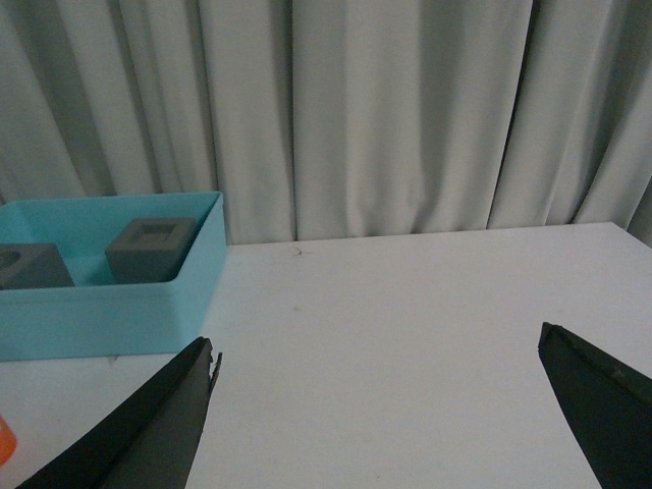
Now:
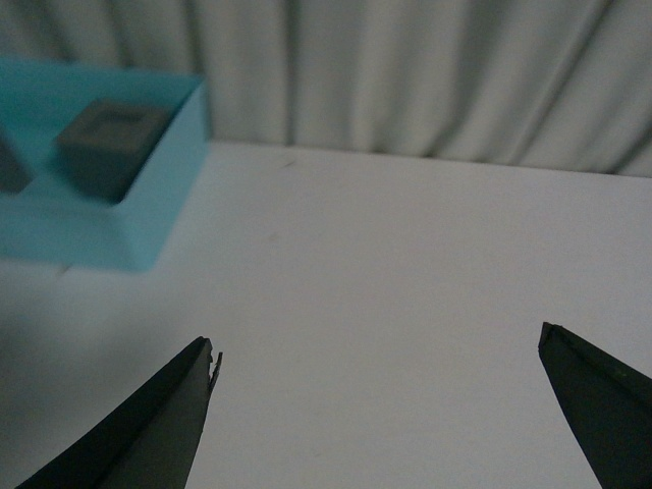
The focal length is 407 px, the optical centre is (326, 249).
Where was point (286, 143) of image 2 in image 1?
[294, 239]
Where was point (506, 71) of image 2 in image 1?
[460, 154]
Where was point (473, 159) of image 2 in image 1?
[452, 229]
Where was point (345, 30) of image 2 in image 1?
[332, 140]
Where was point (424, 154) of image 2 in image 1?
[411, 231]
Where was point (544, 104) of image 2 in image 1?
[496, 175]
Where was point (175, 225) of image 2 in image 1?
[209, 311]
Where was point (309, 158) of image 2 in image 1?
[314, 247]
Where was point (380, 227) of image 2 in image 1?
[388, 288]
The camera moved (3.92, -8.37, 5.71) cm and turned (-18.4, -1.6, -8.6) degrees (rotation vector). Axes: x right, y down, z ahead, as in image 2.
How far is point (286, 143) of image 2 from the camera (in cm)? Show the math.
Same point in image 1: (294, 239)
Lens distortion: small
With the camera's turn undone = (294, 239) rotated by (18.4, 1.6, 8.6) degrees = (316, 99)
Disparity in y = 99 − 143 = -44 px
Pixels from centre = 99 − 249 = -150 px
Depth = (focal length × move down − pixels from centre × move ahead) / disparity = (407 × (-8.37) − (-150) × 5.71) / (-44) = (-3406.59 − (-856.5)) / (-44) = -2550.09 / (-44) = 58.0 cm
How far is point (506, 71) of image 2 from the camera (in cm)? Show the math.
Same point in image 1: (460, 154)
Lens distortion: small
With the camera's turn undone = (460, 154) rotated by (18.4, 1.6, 8.6) degrees = (517, 25)
Disparity in y = 25 − 71 = -46 px
Pixels from centre = 25 − 249 = -224 px
Depth = (focal length × move down − pixels from centre × move ahead) / disparity = (407 × (-8.37) − (-224) × 5.71) / (-46) = (-3406.59 − (-1279.04)) / (-46) = -2127.55 / (-46) = 46.3 cm
